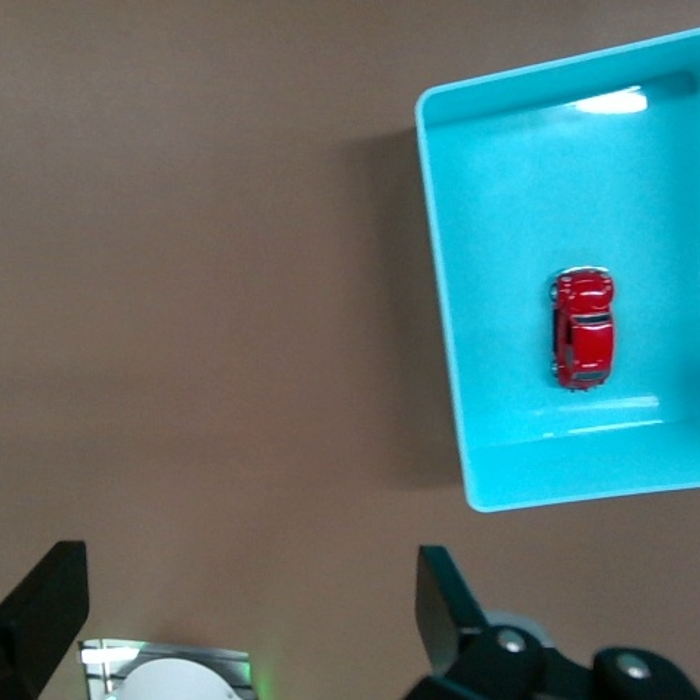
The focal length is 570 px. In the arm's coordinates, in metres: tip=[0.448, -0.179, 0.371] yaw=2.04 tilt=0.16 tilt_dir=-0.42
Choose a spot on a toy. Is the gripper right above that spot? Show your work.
Toy: at (584, 290)
Going straight down, the gripper lands at: (326, 330)
Gap right in the picture ~ 0.219 m
Gap up in the picture ~ 0.040 m
Picture right, in the arm's axes = (cos(yaw), sin(yaw)) = (cos(2.04), sin(2.04)) = (-0.452, 0.892)
Picture up, in the arm's axes = (-sin(yaw), cos(yaw)) = (-0.892, -0.452)
Move = gap right * picture right + gap up * picture up = 0.219 * (-0.452, 0.892) + 0.040 * (-0.892, -0.452) = (-0.135, 0.177) m
Goal = tip + move = (0.448, -0.179) + (-0.135, 0.177) = (0.313, -0.002) m
Length of the move = sqrt((-0.135)**2 + 0.177**2) = 0.223 m
Lined up (within 0.02 m)? 0.223 >= 0.02, so no
